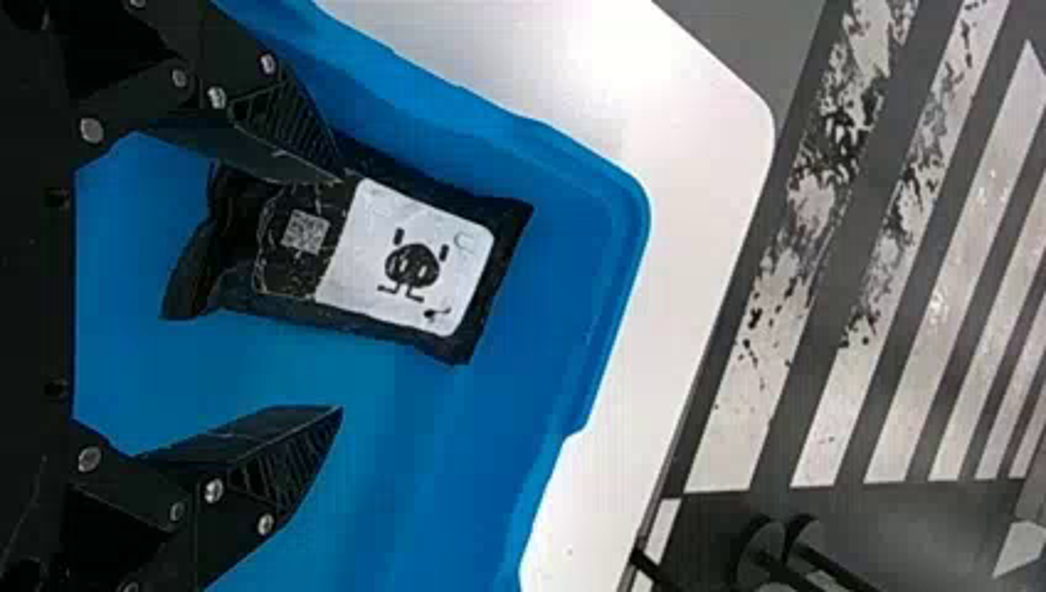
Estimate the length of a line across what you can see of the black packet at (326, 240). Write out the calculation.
Actual span ≈ 13.0 cm
Opposite edges: (206, 222), (506, 268)
Span in the image = √((506 − 206)² + (268 − 222)²) = 304 px
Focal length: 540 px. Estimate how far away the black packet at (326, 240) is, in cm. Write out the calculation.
Depth = focal length × actual span ÷ span in the image = 540 × 13.0 ÷ 304 = 23.1 cm
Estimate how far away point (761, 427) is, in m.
1.977
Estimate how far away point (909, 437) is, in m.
2.865
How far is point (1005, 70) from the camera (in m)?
2.413
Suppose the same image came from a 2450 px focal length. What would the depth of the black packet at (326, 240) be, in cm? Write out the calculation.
Depth = focal length × actual span ÷ span in the image = 2450 × 13.0 ÷ 304 = 104.8 cm
